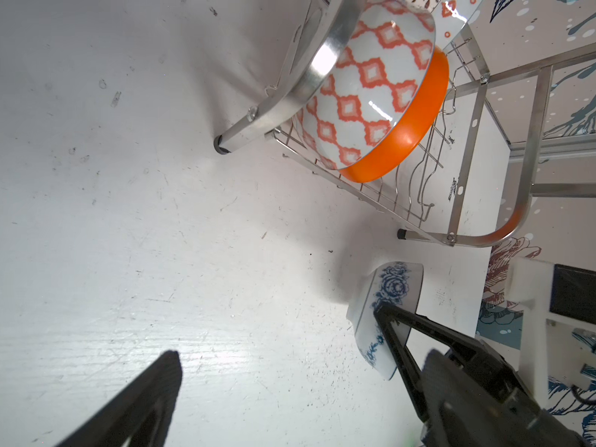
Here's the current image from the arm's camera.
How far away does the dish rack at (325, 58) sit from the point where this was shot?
From the lens, the dish rack at (325, 58) is about 11.5 cm away.
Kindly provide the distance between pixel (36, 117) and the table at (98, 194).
Pixel (36, 117) and the table at (98, 194) are 5.4 cm apart.
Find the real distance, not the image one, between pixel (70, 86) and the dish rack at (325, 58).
The Euclidean distance from pixel (70, 86) to the dish rack at (325, 58) measures 17.3 cm.
